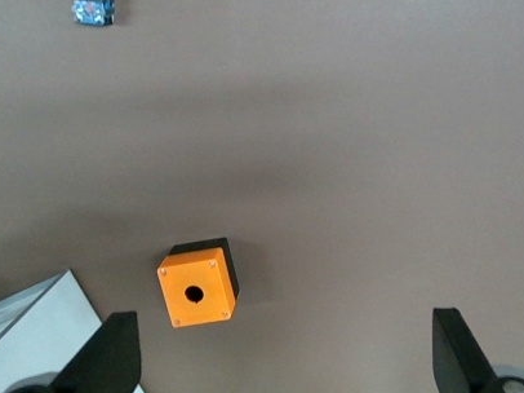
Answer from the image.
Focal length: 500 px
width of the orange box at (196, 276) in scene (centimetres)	8.8
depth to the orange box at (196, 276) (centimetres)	57.7
